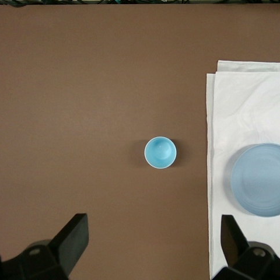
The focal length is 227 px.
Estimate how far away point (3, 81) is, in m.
0.625
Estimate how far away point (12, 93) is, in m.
0.625
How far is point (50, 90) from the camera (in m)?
0.623
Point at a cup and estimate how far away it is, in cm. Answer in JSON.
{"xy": [160, 152], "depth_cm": 59.5}
